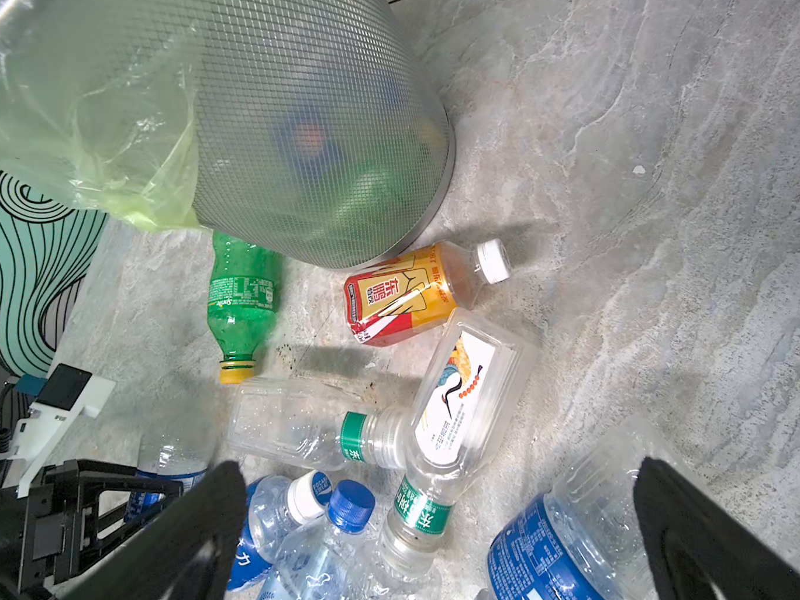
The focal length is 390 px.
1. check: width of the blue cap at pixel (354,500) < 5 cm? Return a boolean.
True
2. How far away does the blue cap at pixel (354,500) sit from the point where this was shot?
Around 28.6 cm.
